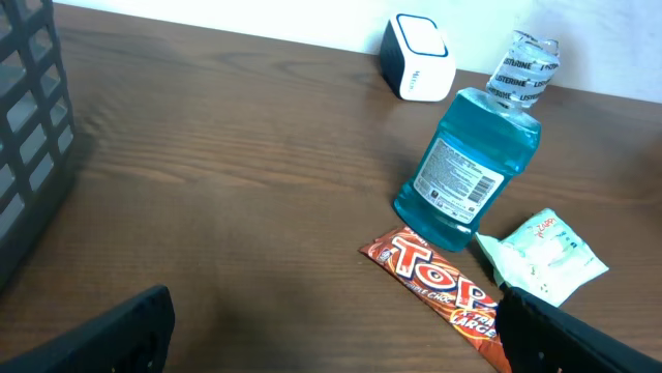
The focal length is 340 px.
The bottle — depth?
A) 23.8 centimeters
B) 33.7 centimeters

A

Lateral offset direction of the mint-green plastic wipes packet relative to the TCP: left or right?
A) right
B) left

A

Is the robot's tool lined up with the red candy bar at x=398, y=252, allowing 4.4 centimeters of error?
A) Yes
B) No

B

The gripper must shift which way to line up with the bottle, left or right?
A) left
B) right

B

